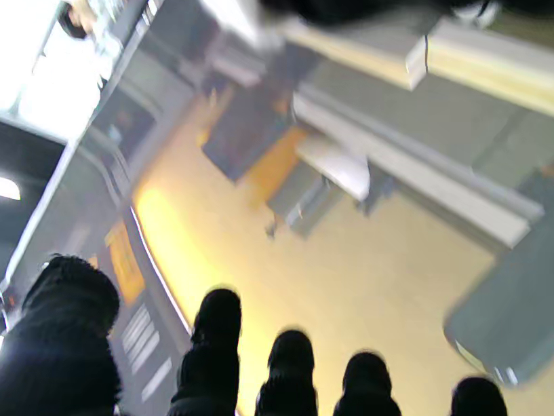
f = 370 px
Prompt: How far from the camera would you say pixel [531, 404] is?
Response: Estimated at 11.6 in.

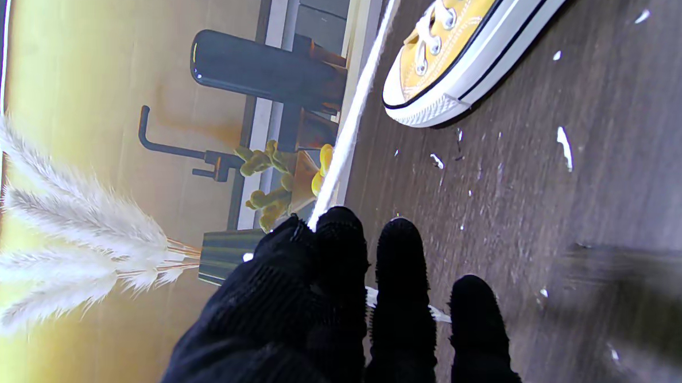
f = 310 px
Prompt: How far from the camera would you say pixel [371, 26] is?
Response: Estimated at 20.1 in.

